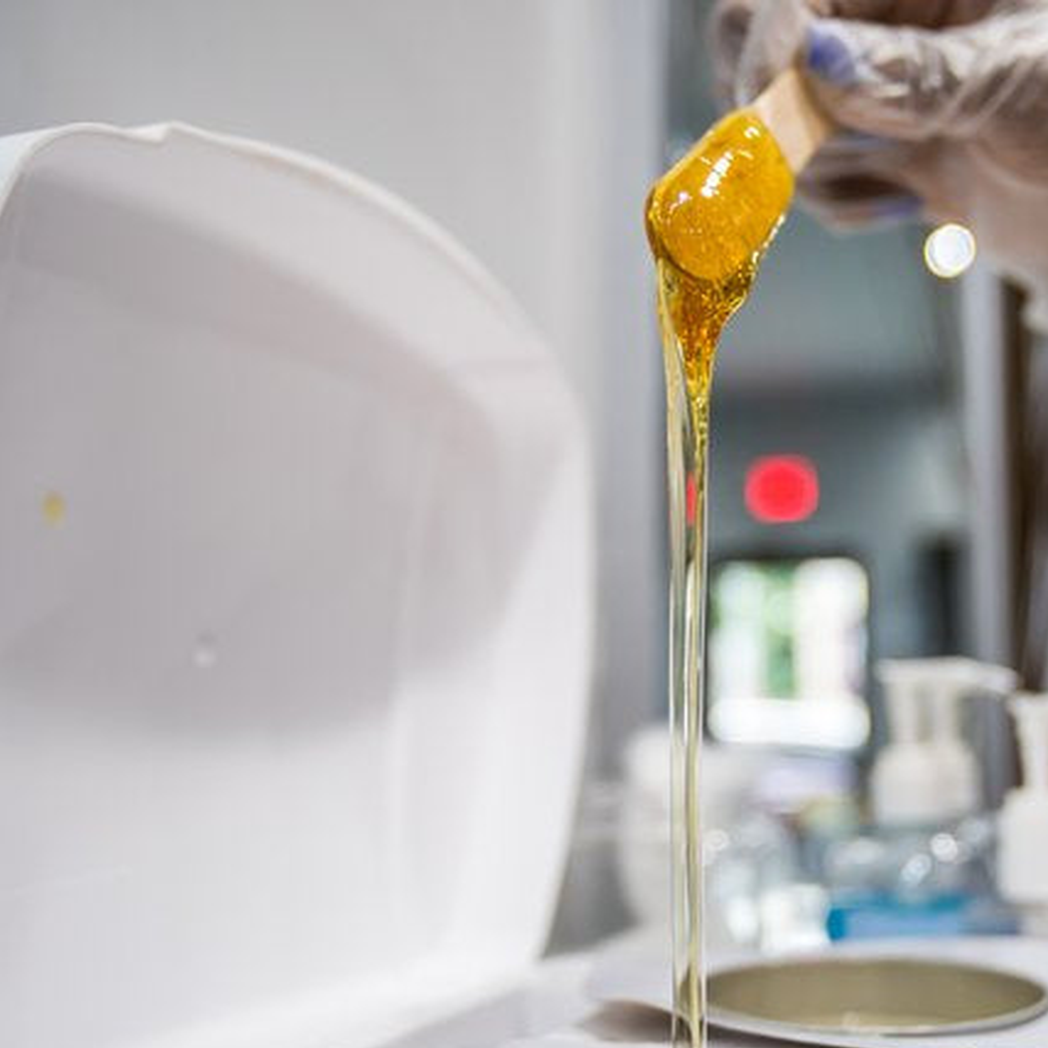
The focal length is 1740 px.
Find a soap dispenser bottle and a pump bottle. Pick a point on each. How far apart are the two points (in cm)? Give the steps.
Soap dispenser bottle: pixel (919, 813), depth ≈ 111.2 cm
Pump bottle: pixel (1044, 808), depth ≈ 102.5 cm
Gap across the image ≈ 6.6 cm
Depth gap = 111.2 − 102.5 = 8.7 cm
Straight-line distance = √(gap across the image² + depth gap²) = √(6.6² + 8.7²) = 10.9 cm
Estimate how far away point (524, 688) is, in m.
0.921
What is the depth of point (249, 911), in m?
0.791
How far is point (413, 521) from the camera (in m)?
0.887
